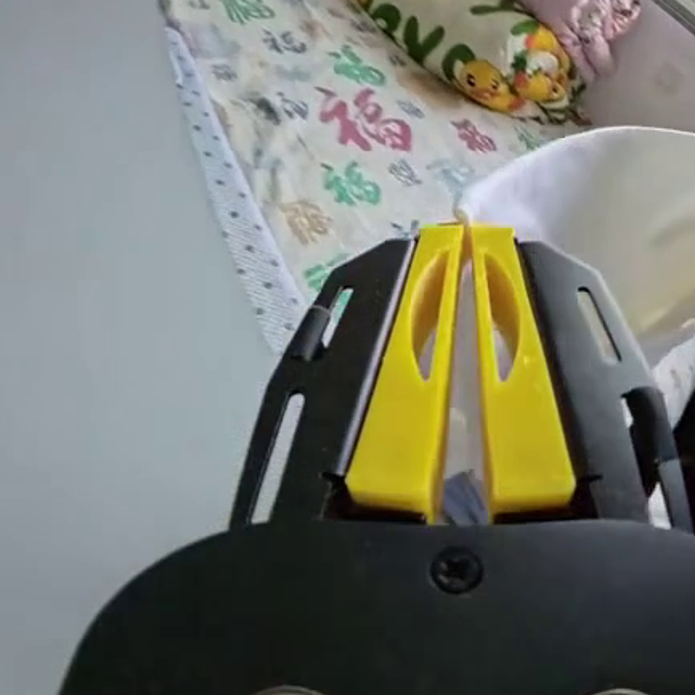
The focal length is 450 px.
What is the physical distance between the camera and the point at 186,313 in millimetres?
664

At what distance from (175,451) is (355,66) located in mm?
1136

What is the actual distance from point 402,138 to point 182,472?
2.986ft

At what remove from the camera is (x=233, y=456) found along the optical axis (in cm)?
60.1

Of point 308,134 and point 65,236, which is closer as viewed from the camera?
point 65,236

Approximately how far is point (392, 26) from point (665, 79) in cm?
116.8

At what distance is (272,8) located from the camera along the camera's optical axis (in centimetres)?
116.6

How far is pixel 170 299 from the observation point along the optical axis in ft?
2.180

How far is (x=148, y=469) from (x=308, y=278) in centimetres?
40.0

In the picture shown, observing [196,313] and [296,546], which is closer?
[296,546]

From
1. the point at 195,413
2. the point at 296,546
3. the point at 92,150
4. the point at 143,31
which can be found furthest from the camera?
the point at 143,31

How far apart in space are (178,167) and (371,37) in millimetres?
962

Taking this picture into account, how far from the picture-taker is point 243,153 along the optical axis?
0.849 m

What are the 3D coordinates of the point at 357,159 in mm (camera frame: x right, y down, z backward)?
(11, -417, -961)

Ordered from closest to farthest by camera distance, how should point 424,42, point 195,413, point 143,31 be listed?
point 195,413, point 143,31, point 424,42

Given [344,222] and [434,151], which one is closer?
[344,222]

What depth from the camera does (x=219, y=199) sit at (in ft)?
2.558

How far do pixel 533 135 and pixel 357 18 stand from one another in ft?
2.588

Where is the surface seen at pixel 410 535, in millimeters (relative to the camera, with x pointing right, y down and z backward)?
(7, 26, -60)

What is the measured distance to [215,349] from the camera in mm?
656

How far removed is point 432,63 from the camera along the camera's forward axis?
50.25 inches

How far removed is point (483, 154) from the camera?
1.172 metres

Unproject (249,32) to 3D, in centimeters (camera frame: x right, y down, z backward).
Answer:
(-32.9, -84.8, -106.8)
